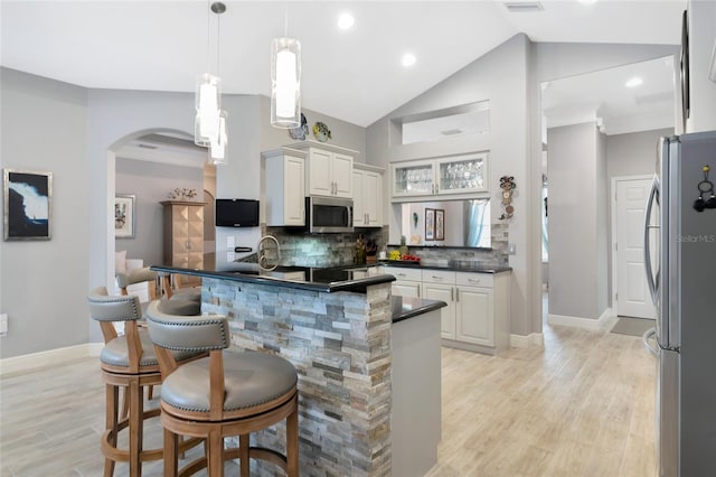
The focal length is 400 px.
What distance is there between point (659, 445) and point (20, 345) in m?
5.15

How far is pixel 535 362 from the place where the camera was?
4.13 metres

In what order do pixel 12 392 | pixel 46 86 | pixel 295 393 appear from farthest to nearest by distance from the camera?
pixel 46 86 → pixel 12 392 → pixel 295 393

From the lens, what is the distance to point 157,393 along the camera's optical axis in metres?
3.41

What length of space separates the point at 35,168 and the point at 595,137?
268 inches

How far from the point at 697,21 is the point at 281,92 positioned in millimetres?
2546

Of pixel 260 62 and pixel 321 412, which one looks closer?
pixel 321 412

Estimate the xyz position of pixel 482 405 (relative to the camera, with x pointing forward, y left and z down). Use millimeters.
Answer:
(3078, -959, 1286)

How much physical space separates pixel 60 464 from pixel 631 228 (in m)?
7.15

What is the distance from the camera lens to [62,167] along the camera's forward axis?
13.8 ft

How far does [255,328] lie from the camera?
88.2 inches

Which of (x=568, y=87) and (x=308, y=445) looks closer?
(x=308, y=445)

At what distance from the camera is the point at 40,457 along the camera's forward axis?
242 cm

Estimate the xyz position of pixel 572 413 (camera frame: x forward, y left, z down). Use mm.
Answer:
(2936, -1571, 1284)

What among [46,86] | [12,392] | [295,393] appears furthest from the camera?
[46,86]

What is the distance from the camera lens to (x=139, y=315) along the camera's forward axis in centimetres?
192

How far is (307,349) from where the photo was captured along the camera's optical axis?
1.96 m

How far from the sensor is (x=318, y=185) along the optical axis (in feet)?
15.8

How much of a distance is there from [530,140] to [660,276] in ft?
10.3

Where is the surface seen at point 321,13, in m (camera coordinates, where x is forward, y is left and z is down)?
(3.77, 0.34, -2.11)

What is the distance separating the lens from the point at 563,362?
4.12m

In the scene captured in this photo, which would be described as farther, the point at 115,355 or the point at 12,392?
the point at 12,392

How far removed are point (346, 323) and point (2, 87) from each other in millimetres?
4303
